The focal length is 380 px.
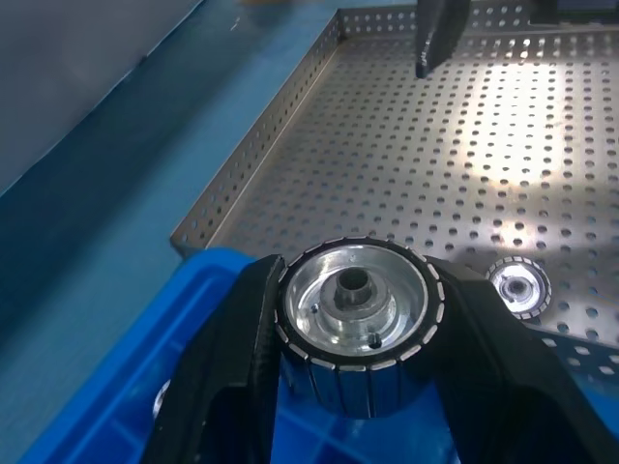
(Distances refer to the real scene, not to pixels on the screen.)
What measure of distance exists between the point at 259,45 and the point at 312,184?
1.046 feet

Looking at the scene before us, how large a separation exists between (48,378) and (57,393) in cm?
2.0

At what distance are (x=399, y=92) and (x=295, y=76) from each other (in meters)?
0.123

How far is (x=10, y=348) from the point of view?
0.329 m

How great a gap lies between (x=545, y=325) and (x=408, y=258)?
191 mm

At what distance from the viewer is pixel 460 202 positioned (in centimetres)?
30.7

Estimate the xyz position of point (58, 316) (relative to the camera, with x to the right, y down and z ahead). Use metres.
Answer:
(-0.225, 0.072, 0.336)

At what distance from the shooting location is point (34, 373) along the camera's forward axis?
0.306 m

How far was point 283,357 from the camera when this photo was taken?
0.084 meters

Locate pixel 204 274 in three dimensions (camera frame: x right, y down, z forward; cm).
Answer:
(-6.7, 2.4, 24.3)

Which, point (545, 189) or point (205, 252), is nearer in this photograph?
point (205, 252)

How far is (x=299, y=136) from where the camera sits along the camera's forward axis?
40.9 cm

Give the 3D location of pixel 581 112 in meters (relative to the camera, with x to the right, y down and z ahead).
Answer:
(0.241, -0.110, 0.330)

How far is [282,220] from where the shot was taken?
1.117ft

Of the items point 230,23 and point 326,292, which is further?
point 230,23

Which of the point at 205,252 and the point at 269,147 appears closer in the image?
the point at 205,252

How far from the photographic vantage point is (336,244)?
96mm

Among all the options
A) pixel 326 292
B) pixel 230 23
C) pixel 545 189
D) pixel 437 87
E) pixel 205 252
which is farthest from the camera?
pixel 230 23

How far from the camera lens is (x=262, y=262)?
0.093 metres

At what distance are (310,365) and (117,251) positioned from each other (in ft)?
1.137

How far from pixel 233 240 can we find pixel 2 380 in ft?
0.727

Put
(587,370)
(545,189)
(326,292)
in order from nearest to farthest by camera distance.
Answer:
(326,292), (587,370), (545,189)

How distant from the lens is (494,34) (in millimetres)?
425
